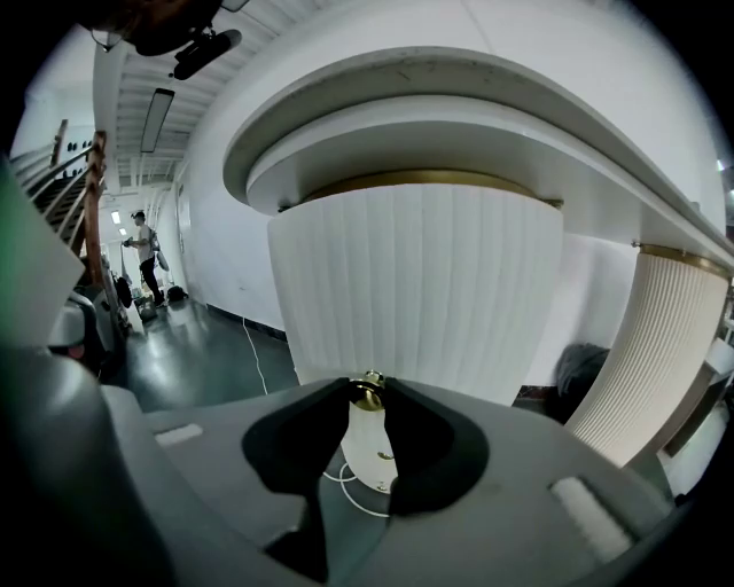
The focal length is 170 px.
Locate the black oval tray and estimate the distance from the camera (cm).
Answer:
I can't see the black oval tray here.
Has the spot at pixel <217, 233> got more than 250 cm of space between it and the camera?
Answer:
No
Give the depth of the spot at pixel <241, 310> relative to the camera. In cm, please. Tell me briefly.
Answer:
Roughly 139.6 cm.
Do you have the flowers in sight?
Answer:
No
Distance, the small brass knob @ <367, 392> to the spot at pixel <282, 361>, in cm? Tell me briefly.
Answer:
Looks like 108.5 cm.
